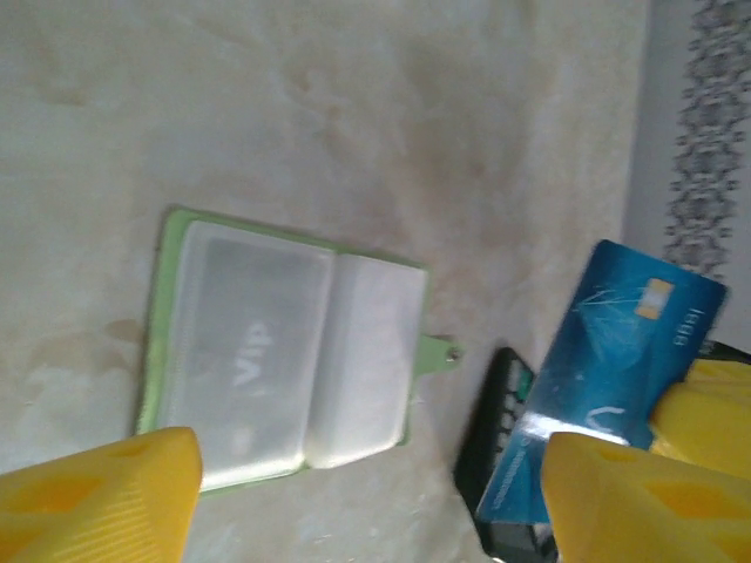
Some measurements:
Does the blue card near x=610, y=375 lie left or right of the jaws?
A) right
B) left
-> A)
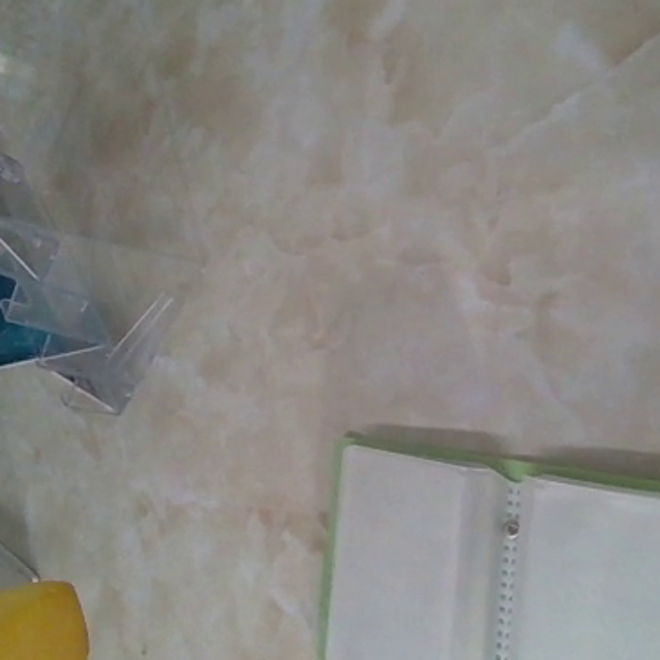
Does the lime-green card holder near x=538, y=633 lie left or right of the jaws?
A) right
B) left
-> A)
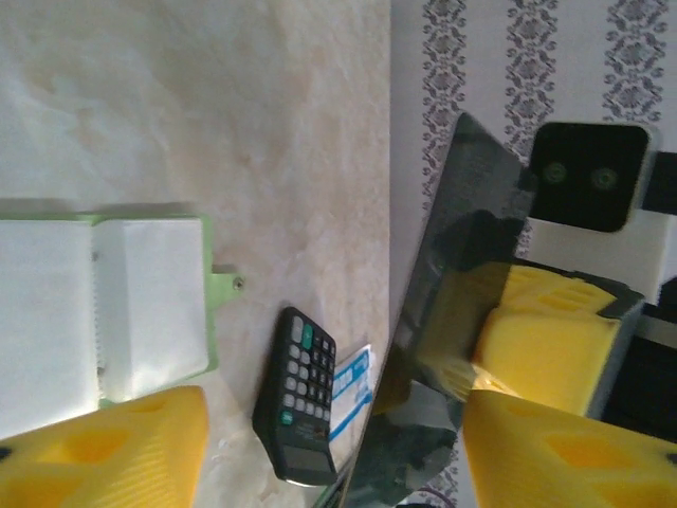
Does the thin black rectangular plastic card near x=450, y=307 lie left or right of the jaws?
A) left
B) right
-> B)
